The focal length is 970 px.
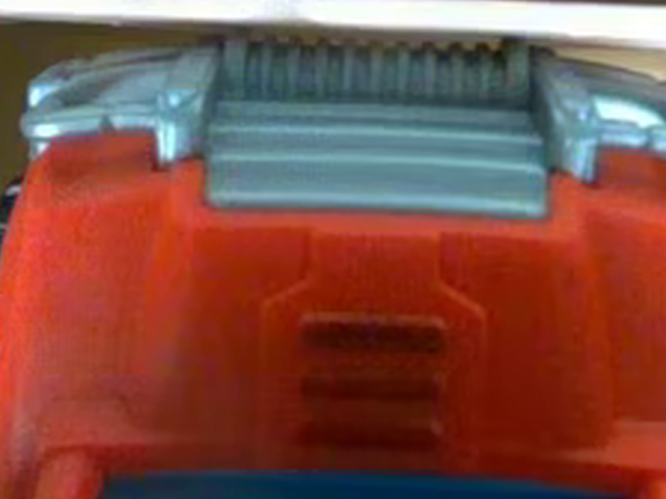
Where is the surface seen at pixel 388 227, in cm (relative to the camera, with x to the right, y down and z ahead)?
(0.4, -0.2, 7.2)

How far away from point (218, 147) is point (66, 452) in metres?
0.03

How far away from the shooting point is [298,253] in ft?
0.23

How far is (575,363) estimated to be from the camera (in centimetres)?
7.1

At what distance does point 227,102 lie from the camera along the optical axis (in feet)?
0.27

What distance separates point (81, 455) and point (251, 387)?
0.043ft

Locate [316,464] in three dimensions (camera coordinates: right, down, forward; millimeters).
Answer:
(-1, 15, 72)

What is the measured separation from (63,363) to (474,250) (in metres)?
0.03

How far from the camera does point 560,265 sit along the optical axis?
71 mm

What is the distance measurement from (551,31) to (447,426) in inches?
1.60

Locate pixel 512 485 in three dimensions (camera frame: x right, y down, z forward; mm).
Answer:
(13, 17, 71)

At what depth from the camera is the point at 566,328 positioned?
7.1 cm

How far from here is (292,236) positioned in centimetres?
7.2

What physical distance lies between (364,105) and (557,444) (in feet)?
0.10

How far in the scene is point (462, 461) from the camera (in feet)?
0.23

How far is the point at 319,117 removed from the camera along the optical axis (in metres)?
0.08

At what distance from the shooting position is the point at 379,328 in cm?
7.1
